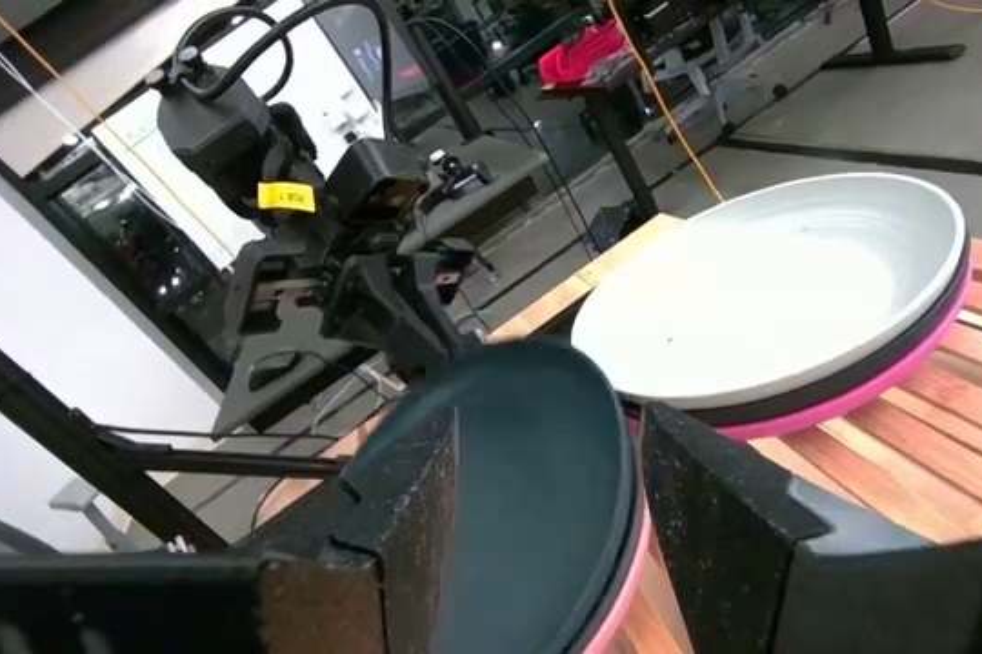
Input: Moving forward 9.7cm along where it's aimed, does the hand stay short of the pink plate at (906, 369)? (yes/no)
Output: Yes.
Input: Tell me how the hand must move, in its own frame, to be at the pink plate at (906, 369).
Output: Right by 15.6cm, then down by 4.4cm, then forward by 12.2cm.
